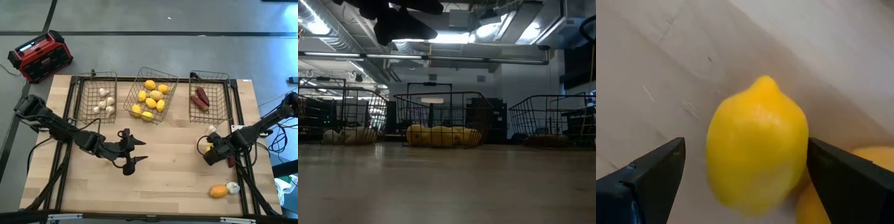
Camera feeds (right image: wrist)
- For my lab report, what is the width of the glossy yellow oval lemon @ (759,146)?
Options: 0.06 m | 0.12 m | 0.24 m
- 0.06 m
